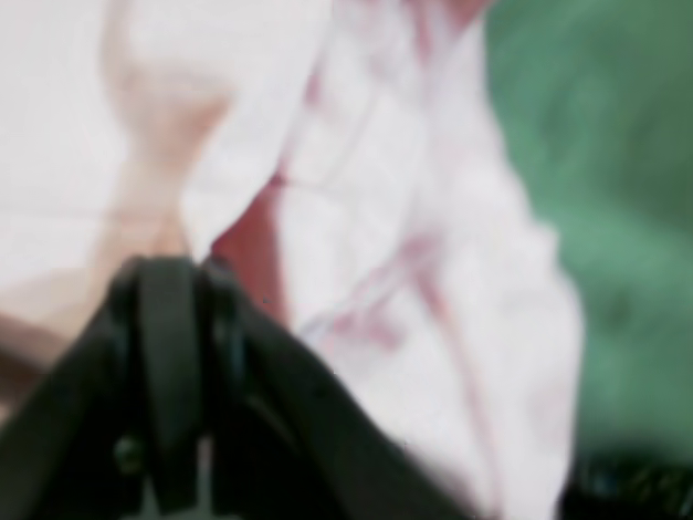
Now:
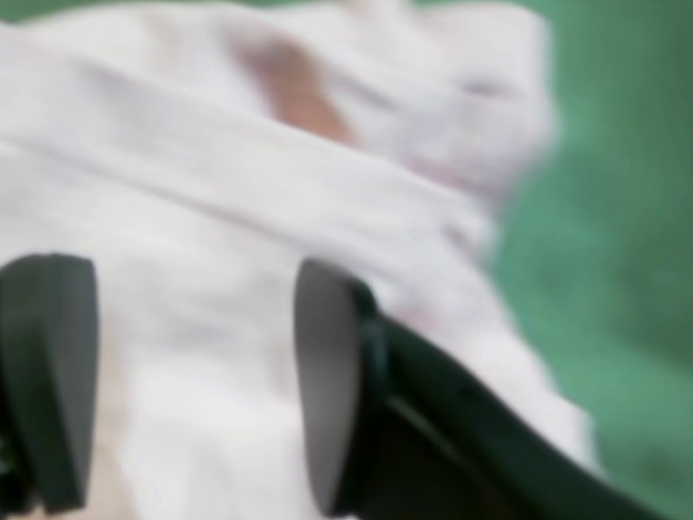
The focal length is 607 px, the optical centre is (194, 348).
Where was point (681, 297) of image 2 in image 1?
[671, 153]
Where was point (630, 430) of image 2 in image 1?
[599, 273]
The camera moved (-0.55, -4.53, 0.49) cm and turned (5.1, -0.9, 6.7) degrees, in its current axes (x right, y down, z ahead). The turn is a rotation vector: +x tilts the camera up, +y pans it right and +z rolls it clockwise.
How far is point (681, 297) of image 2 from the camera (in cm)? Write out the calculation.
Same point in image 1: (671, 153)
Lens distortion: small
Corrected for the turn = (671, 153) rotated by (-5.1, 0.9, -6.7) degrees = (650, 156)
Shift in y = 156 - 297 = -141 px
Pixels from centre = 156 - 348 = -192 px
Depth = (focal length × move down - pixels from centre × move ahead) / shift = (607 × (-4.53) - (-192) × 0.49) / (-141) = (-2749.71 - (-94.08)) / (-141) = -2655.63 / (-141) = 18.8 cm
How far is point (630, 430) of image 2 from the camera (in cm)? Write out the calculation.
Same point in image 1: (599, 273)
Lens distortion: small
Corrected for the turn = (599, 273) rotated by (-5.1, 0.9, -6.7) degrees = (600, 280)
Shift in y = 280 - 430 = -150 px
Pixels from centre = 280 - 348 = -68 px
Depth = (focal length × move down - pixels from centre × move ahead) / shift = (607 × (-4.53) - (-68) × 0.49) / (-150) = (-2749.71 - (-33.32)) / (-150) = -2716.39 / (-150) = 18.1 cm
